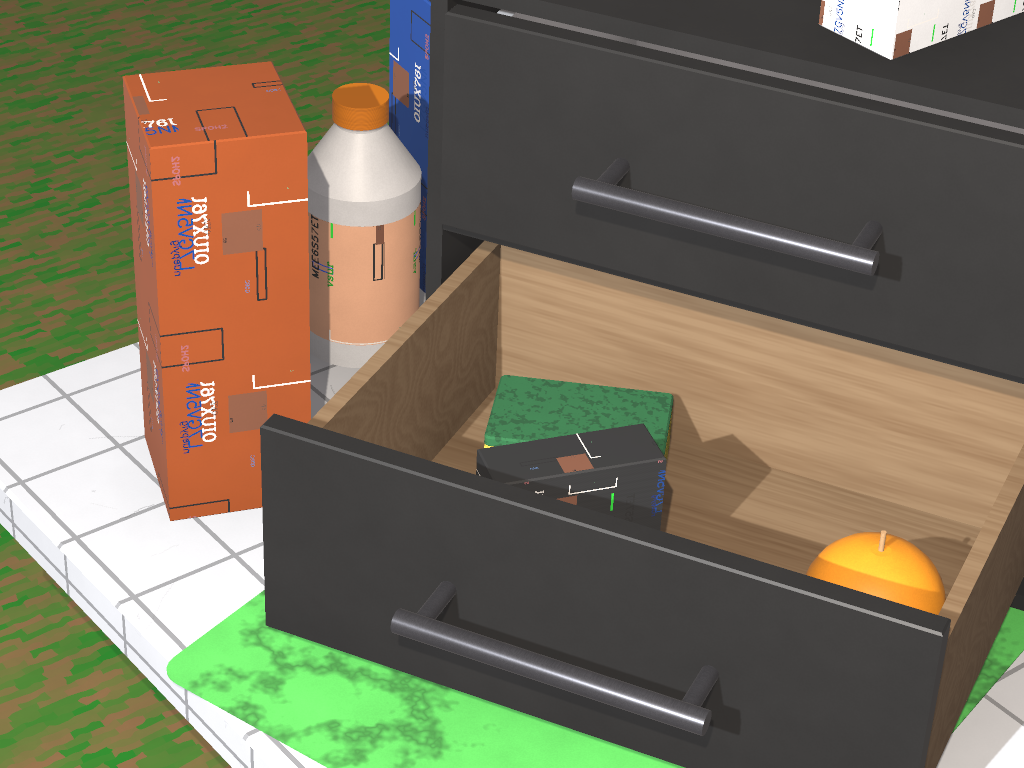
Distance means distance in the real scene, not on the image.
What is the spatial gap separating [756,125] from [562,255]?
0.13 meters

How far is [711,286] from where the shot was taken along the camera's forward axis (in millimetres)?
1100

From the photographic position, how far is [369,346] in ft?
4.20

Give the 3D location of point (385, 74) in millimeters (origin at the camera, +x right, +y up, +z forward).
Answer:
(-174, 426, 3218)

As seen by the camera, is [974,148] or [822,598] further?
[974,148]

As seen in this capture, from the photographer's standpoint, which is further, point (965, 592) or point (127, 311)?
point (127, 311)

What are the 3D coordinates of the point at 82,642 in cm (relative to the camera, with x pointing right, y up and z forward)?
(-40.4, -24.3, 219.8)

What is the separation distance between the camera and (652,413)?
118.0 centimetres

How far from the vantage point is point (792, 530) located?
3.799 feet

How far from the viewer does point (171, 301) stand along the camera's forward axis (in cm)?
109.6

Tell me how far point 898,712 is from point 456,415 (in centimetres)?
34.3

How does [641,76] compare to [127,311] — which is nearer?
[641,76]

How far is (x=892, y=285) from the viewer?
1.06 meters

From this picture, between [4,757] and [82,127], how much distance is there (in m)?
1.20

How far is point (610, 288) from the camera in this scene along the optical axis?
1.19 m

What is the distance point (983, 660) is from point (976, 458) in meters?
0.11

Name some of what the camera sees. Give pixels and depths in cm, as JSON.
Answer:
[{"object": "bottle", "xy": [361, 230], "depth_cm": 124.0}]

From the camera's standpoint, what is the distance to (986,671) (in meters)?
1.09
